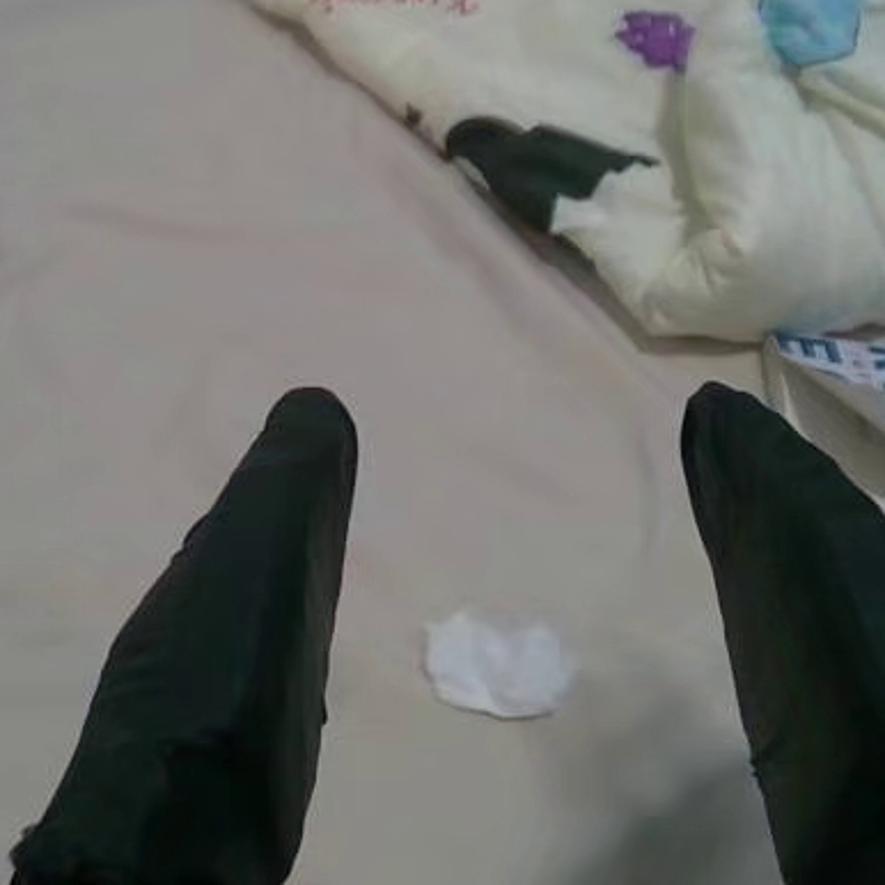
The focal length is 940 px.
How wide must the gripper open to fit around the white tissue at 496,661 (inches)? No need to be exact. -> 2 in.
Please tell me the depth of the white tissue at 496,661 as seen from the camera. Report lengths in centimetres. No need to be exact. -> 46 cm.
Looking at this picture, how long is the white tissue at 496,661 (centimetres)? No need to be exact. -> 7 cm.
